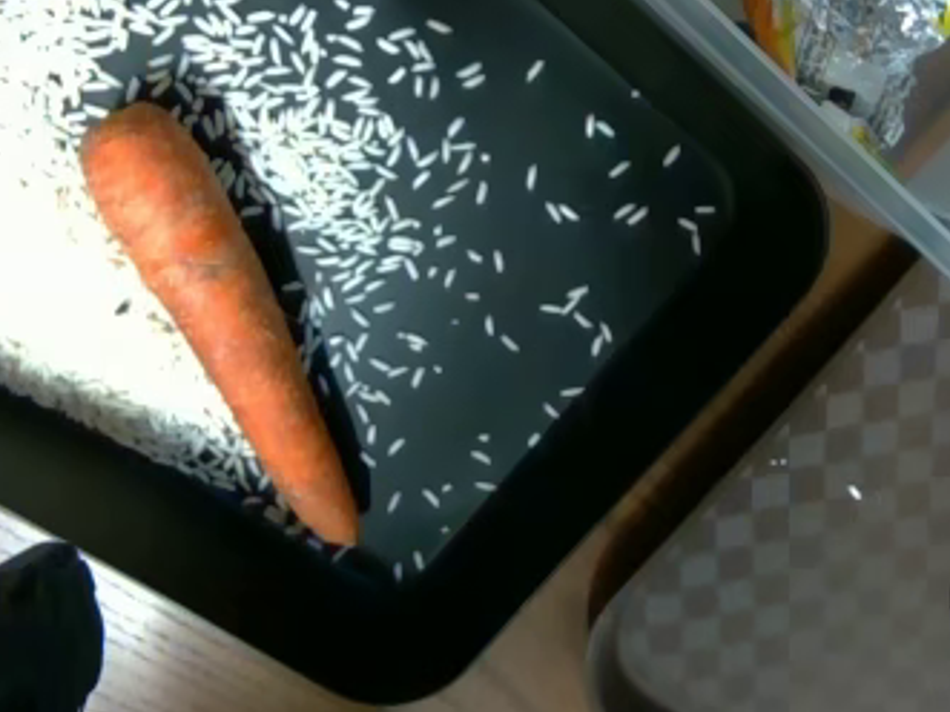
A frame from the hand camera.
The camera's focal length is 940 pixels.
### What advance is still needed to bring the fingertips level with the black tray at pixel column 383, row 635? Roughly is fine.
13 cm

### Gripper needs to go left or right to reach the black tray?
Left

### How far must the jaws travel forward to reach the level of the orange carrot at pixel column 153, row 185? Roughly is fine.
13 cm

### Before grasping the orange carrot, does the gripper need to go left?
Yes

